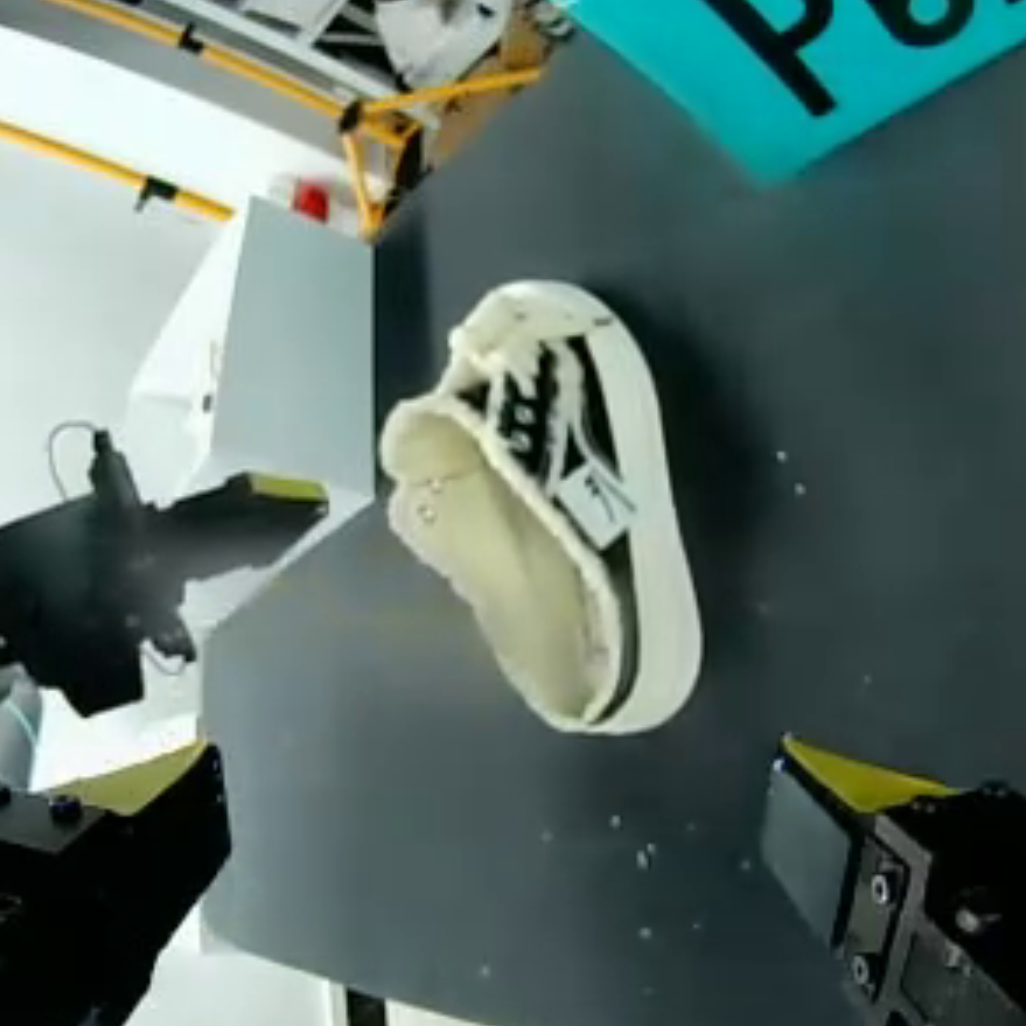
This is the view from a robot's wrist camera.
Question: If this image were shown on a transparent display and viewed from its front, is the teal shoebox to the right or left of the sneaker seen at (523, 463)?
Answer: right

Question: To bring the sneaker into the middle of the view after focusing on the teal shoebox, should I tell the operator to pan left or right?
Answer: left

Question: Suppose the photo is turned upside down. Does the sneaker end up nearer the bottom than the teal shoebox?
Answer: no

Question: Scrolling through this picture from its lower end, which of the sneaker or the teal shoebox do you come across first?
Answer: the sneaker

